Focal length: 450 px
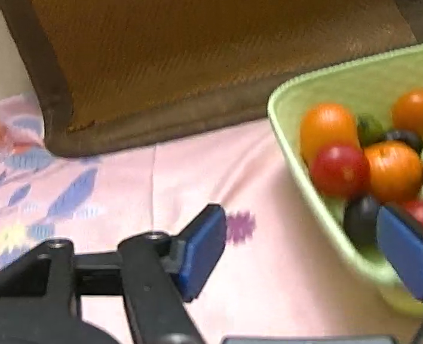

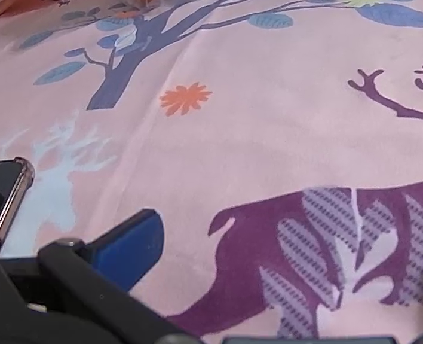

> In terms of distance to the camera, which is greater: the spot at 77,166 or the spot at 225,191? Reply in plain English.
The spot at 77,166 is further away.
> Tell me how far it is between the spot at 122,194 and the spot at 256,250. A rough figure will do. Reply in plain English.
Roughly 8 cm in a straight line.
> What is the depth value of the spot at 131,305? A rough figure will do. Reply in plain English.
Its depth is about 8 cm.
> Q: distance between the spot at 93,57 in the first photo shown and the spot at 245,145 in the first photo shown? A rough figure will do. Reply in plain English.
Around 18 cm, point to point.
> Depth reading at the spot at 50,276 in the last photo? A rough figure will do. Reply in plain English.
The depth is 9 cm.
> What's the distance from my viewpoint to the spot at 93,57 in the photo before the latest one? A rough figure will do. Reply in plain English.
I'd say 39 cm.
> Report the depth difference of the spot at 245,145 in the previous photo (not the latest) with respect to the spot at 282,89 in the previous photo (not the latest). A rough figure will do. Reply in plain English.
6 cm farther.
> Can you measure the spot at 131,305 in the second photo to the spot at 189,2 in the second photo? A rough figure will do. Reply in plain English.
The distance is about 38 cm.
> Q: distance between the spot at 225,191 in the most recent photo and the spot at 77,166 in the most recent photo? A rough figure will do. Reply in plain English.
~9 cm
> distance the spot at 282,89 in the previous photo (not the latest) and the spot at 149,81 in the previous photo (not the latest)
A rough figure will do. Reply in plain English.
17 cm
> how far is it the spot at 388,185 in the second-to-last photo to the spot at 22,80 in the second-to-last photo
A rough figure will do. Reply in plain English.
They're about 37 cm apart.
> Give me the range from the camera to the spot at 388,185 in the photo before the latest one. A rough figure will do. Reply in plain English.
Depth: 21 cm.
